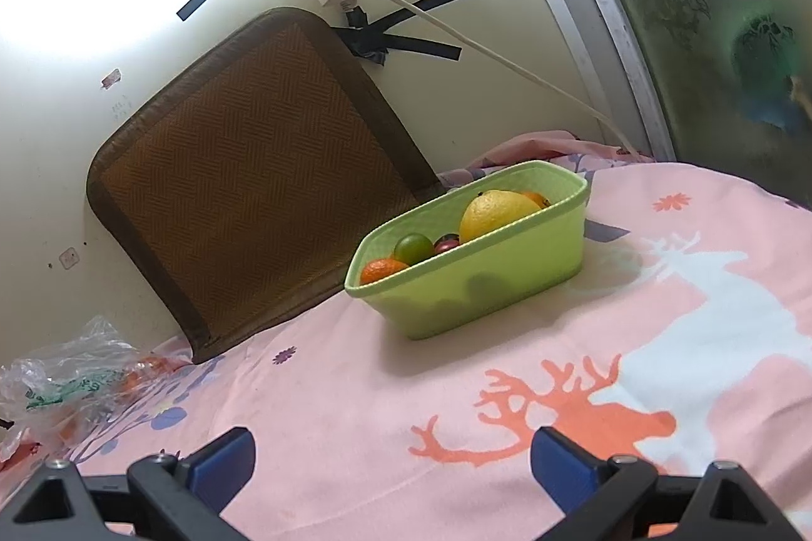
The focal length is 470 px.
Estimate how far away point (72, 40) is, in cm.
44.1
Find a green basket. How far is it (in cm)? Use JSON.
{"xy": [497, 269], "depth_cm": 27.3}
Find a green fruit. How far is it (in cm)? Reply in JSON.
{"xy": [406, 247], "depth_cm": 34.7}
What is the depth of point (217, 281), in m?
0.581
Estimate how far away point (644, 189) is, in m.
0.338
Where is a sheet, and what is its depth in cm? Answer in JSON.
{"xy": [722, 320], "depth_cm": 18.1}
